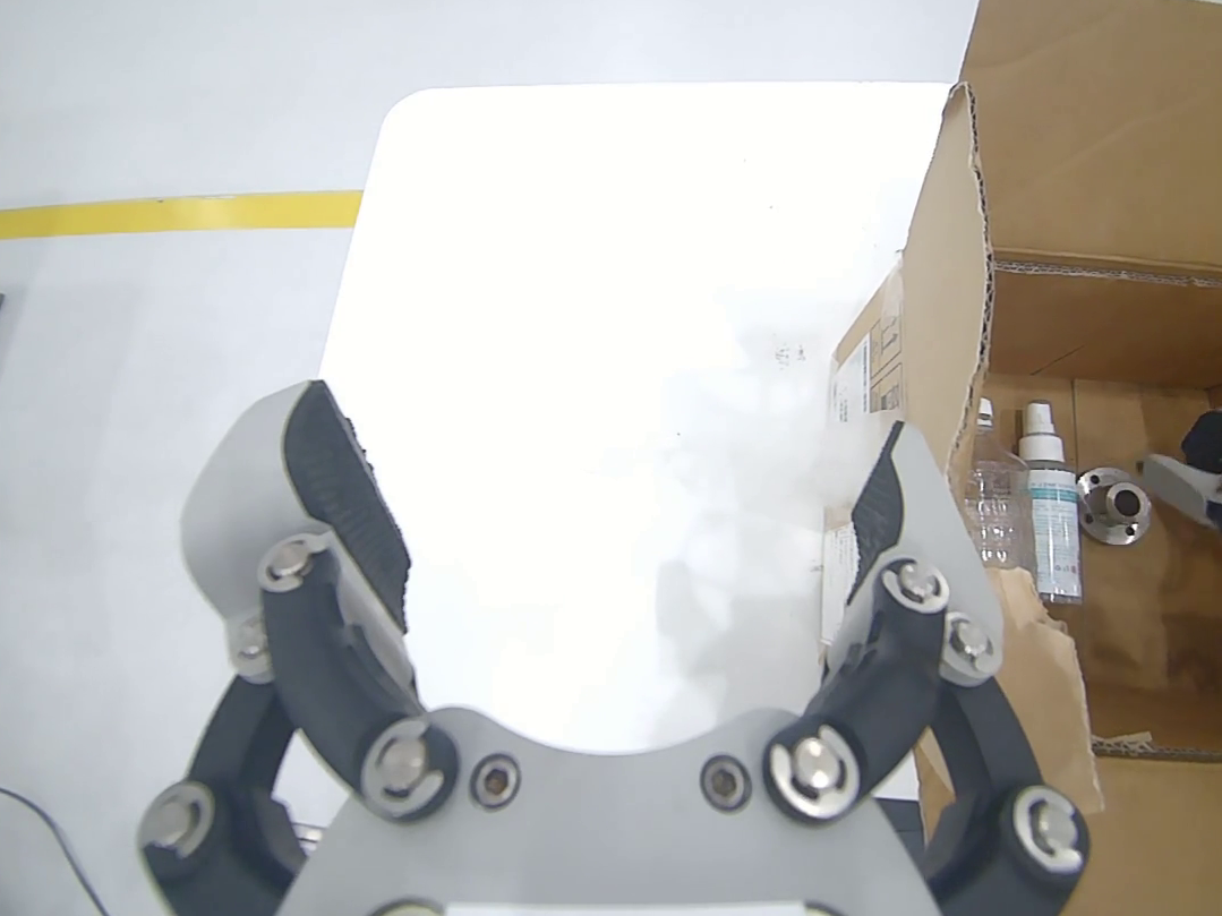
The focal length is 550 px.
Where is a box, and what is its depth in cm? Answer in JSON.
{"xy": [1136, 234], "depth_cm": 26.0}
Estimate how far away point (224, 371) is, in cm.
118.3
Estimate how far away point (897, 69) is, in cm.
122.6
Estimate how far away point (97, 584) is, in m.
1.07
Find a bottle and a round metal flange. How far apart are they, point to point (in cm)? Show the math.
Bottle: pixel (1050, 476), depth ≈ 36.3 cm
Round metal flange: pixel (1116, 513), depth ≈ 36.3 cm
Gap in the image plane ≈ 5.9 cm
Depth gap = 36.3 - 36.3 = 0.0 cm
Straight-line distance = sqrt(gap in the image plane^2 + depth gap^2) = sqrt(5.9^2 + 0.0^2) = 5.9 cm
